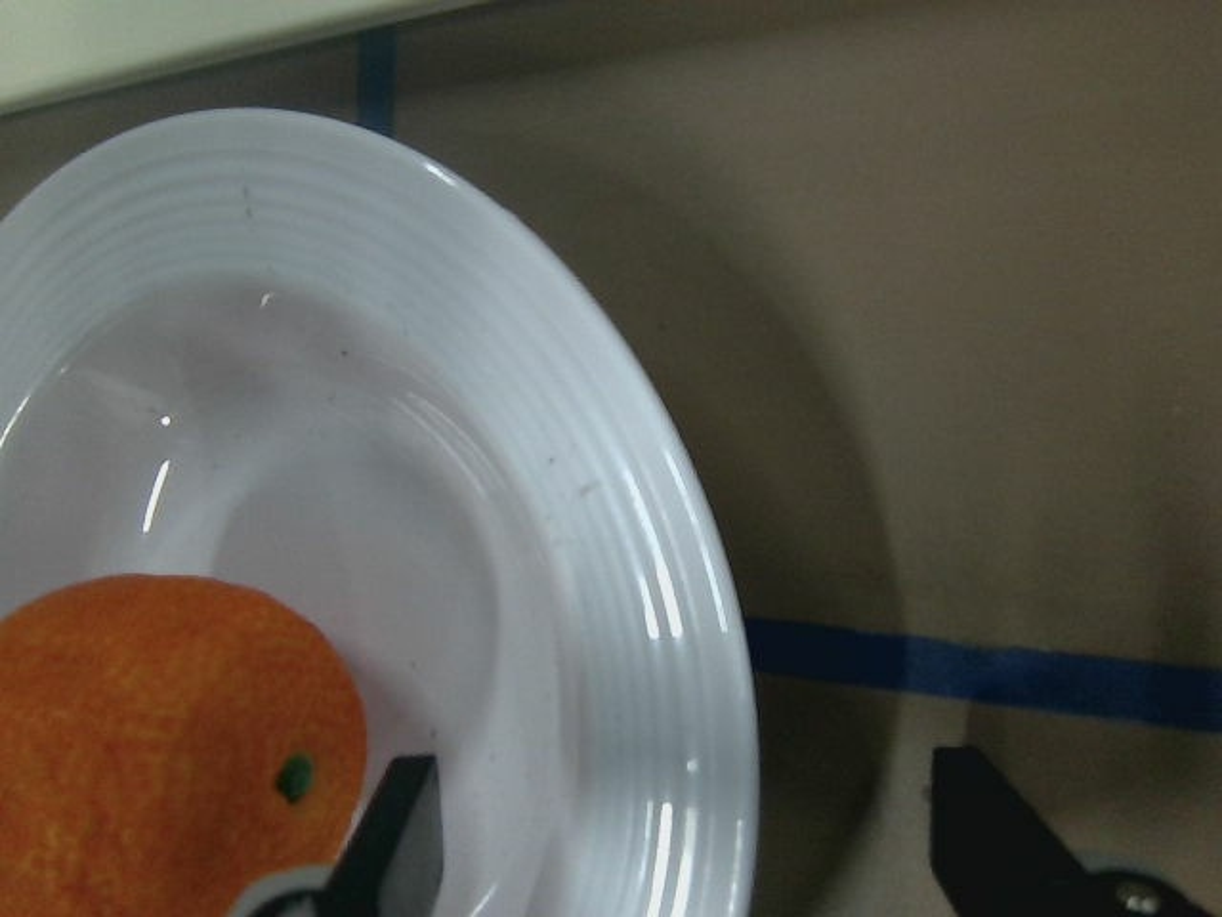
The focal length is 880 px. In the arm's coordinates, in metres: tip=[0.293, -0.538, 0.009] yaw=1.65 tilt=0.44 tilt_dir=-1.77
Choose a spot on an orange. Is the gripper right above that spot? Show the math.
Orange: pixel (184, 717)
Going straight down, the gripper lands at: (682, 784)
Error right in the picture ≈ -0.068 m
Error up in the picture ≈ 0.017 m
Picture right, in the arm's axes = (cos(yaw), sin(yaw)) = (cos(1.65), sin(1.65)) = (-0.079, 0.997)
Picture up, in the arm's axes = (-sin(yaw), cos(yaw)) = (-0.997, -0.079)
Move = error right * picture right + error up * picture up = -0.068 * (-0.079, 0.997) + 0.017 * (-0.997, -0.079) = (-0.012, -0.069) m
Target = tip + move = (0.293, -0.538) + (-0.012, -0.069) = (0.281, -0.607) m
Distance to move = sqrt((-0.012)^2 + (-0.069)^2) = 0.070 m
Lined up (within 0.02 m)? 0.070 >= 0.02, so no
